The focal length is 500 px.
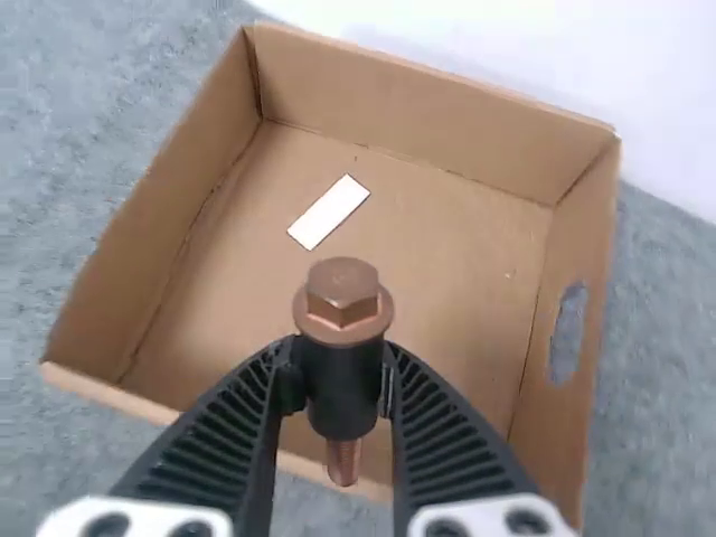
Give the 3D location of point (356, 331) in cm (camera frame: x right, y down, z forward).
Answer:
(-0.3, 1.3, 10.2)

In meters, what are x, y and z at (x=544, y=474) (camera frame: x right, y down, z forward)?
(0.069, 0.080, 0.198)

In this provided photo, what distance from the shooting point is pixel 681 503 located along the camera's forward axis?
0.786ft

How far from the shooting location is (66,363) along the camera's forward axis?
188mm

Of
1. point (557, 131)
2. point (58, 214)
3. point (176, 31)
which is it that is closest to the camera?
point (557, 131)

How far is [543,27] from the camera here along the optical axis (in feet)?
0.864

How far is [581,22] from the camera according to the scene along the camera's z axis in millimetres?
253

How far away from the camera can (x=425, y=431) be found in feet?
0.314

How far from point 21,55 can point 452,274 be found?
11.46 inches

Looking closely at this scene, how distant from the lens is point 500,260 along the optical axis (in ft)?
0.921

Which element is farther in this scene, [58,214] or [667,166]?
[667,166]

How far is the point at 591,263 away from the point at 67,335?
0.215 meters

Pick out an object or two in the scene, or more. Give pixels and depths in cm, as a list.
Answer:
- cardboard box (425, 112): 26.1 cm
- sleeved bolt (341, 310): 9.8 cm

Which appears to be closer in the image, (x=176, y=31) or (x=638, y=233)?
(x=638, y=233)

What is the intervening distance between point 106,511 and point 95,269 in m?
0.143

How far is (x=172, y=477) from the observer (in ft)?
0.272

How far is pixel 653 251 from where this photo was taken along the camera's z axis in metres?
0.297
